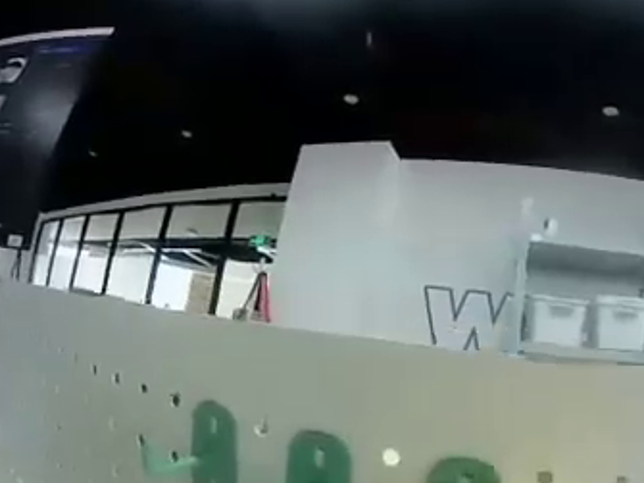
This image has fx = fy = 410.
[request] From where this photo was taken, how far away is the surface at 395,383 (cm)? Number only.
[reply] 12.7
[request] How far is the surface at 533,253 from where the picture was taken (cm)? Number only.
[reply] 201.2
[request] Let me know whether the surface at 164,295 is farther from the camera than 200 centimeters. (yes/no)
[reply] Yes.
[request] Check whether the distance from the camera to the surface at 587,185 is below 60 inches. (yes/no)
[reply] No.
